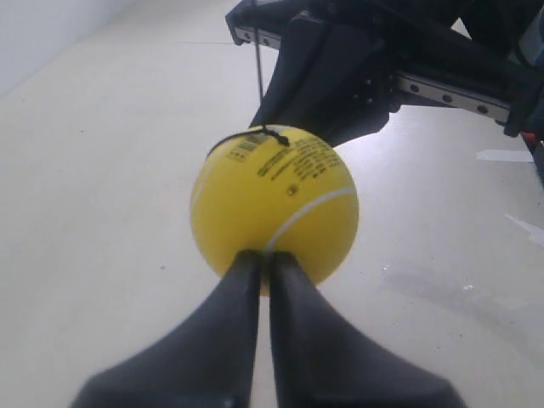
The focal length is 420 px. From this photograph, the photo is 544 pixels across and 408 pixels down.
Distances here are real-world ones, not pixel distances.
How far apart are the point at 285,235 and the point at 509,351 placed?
0.781 ft

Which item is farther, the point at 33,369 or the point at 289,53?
the point at 33,369

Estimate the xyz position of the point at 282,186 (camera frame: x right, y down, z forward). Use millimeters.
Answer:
(4, 0, 124)

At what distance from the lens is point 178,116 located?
0.547 metres

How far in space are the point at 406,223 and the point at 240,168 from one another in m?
0.280

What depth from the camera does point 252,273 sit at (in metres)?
0.100

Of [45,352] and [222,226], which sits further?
[45,352]

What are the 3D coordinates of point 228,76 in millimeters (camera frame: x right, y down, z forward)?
(-63, -161, 623)

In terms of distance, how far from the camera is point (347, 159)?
451 millimetres

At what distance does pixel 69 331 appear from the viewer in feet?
1.028

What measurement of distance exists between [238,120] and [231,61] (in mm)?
179

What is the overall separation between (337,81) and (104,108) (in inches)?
18.93

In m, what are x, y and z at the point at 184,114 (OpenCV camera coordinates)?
(-0.113, -0.093, 0.550)

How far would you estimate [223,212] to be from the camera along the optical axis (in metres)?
0.127

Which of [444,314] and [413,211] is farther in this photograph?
[413,211]

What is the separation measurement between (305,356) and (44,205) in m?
0.433

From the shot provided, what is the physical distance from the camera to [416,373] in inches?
2.35

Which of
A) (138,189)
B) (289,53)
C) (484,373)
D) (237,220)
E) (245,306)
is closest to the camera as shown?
(245,306)

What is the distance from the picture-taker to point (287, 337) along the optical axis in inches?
2.94

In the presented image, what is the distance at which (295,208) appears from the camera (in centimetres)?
12.4

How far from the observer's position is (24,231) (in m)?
0.401

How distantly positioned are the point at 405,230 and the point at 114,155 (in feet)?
1.085

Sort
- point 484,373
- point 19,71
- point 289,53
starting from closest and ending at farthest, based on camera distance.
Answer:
point 289,53 < point 484,373 < point 19,71
